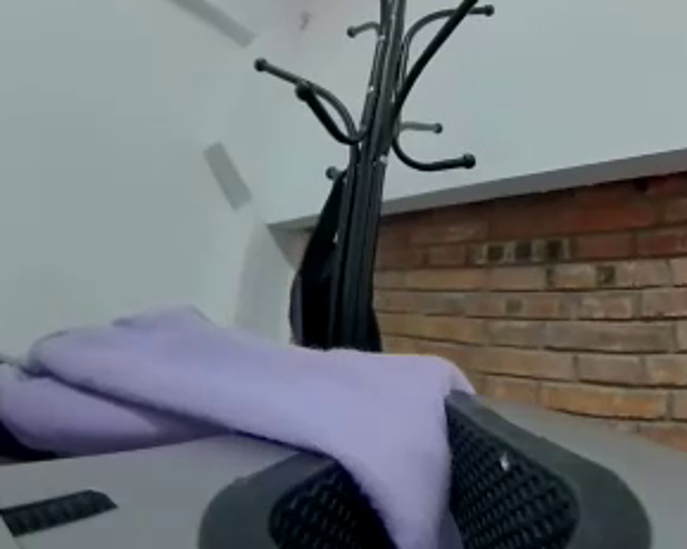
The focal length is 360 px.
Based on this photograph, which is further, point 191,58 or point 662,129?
point 191,58

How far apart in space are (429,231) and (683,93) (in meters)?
0.630

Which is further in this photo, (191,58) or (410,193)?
(191,58)

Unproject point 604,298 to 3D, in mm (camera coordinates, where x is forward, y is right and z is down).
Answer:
(543, 466, 57)

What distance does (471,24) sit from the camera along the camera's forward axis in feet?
2.274

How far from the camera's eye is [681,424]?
16.18 inches

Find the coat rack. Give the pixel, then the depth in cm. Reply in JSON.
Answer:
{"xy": [362, 162], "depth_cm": 43.1}

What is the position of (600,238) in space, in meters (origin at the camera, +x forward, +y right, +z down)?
(0.561, 0.478, -0.056)

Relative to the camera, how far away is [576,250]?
0.594 m

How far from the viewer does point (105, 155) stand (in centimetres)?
99.4

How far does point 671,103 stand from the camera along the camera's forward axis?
365 millimetres

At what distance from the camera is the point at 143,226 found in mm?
1074

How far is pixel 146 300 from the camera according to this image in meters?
1.077

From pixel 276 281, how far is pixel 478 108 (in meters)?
0.846

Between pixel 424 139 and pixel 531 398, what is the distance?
0.591 meters

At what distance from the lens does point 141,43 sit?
101.9 centimetres

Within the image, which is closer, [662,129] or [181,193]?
[662,129]

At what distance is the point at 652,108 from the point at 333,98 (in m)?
0.502
